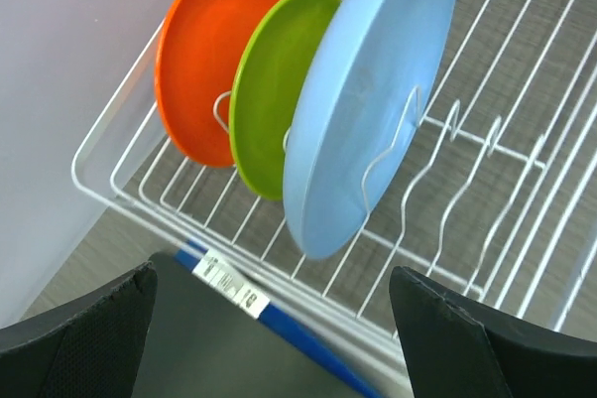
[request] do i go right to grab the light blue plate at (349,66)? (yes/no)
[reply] Yes
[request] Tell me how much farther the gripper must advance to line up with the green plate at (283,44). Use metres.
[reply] The green plate at (283,44) is 0.170 metres ahead.
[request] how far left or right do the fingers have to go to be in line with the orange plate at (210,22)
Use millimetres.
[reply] About 46 millimetres to the left, I think.
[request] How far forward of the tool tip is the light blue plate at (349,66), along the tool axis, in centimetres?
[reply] The light blue plate at (349,66) is 6.9 centimetres ahead.
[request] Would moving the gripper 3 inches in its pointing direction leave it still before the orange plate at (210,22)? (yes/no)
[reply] Yes
